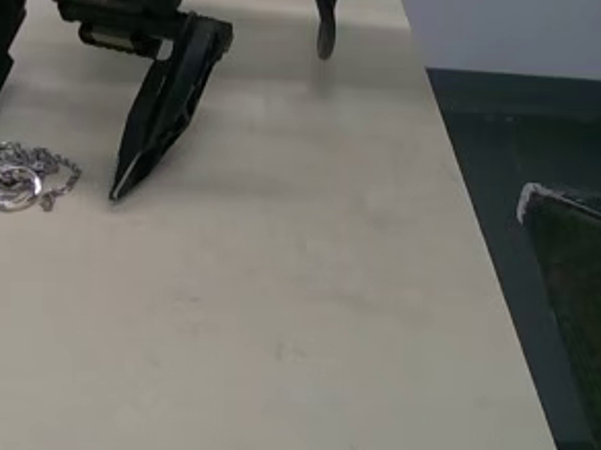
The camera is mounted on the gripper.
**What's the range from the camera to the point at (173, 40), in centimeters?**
30.0 cm

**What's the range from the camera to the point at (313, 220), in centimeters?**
28.7 cm

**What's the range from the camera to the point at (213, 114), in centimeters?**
32.9 cm

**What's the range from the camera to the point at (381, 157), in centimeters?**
31.9 cm

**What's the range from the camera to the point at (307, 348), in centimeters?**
24.4 cm

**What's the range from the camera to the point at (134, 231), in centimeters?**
27.3 cm

